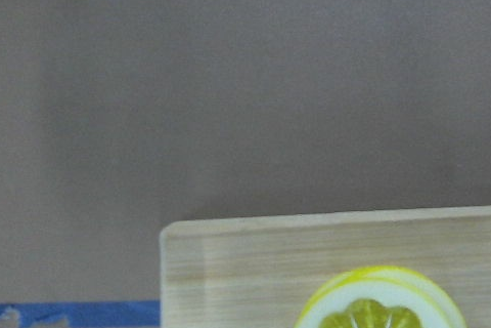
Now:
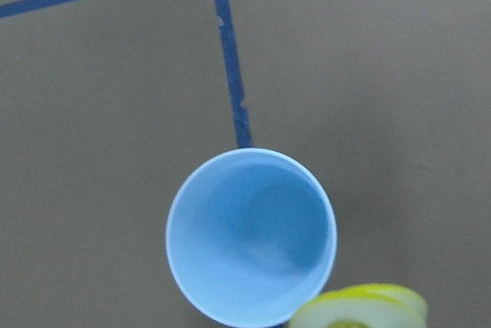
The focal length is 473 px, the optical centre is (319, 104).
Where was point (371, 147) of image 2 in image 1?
out of view
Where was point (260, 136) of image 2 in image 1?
out of view
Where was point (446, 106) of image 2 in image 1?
out of view
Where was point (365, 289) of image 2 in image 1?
moved
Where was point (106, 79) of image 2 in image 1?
out of view
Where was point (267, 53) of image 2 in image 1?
out of view
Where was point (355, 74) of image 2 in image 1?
out of view
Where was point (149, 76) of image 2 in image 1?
out of view
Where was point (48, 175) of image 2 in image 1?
out of view
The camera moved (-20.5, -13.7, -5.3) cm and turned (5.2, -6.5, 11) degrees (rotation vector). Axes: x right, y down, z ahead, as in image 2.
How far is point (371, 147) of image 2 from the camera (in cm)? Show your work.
Same point in image 1: out of view, so can't triangulate
Depth by eye ≈ 29.4 cm
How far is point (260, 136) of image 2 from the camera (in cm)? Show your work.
Same point in image 1: out of view, so can't triangulate
Depth by eye ≈ 30.3 cm
